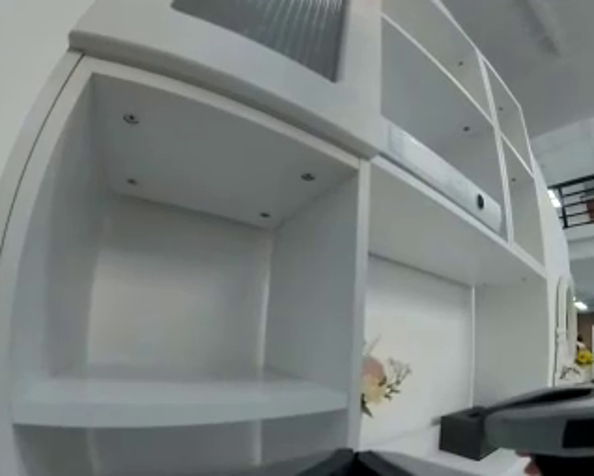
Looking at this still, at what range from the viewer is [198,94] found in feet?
0.760

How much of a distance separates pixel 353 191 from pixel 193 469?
0.463m

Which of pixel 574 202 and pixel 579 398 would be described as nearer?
pixel 579 398

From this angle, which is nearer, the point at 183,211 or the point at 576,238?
the point at 183,211

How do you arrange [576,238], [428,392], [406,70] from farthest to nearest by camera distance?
[576,238] > [428,392] > [406,70]

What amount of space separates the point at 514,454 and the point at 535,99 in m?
5.515

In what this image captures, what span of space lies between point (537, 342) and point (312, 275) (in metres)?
0.713

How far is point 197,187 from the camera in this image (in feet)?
1.207

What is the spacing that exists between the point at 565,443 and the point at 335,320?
0.219m

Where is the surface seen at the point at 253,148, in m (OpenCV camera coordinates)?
(-0.044, -0.088, 0.286)

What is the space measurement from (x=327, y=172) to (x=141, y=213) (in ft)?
0.935

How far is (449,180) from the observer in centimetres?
38.2

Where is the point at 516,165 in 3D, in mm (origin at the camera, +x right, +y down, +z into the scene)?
(605, -245, 668)

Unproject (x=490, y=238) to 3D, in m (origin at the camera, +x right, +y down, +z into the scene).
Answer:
(0.339, -0.015, 0.432)

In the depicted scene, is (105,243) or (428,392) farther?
(428,392)

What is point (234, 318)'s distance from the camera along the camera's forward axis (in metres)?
0.441

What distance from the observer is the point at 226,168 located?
0.323 metres

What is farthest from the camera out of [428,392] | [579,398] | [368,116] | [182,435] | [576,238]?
[576,238]

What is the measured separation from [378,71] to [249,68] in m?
0.181

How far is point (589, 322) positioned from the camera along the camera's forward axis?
364.7 cm

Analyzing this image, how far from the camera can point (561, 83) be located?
325.3cm

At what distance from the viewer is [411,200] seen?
37.1 cm

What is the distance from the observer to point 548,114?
3569mm
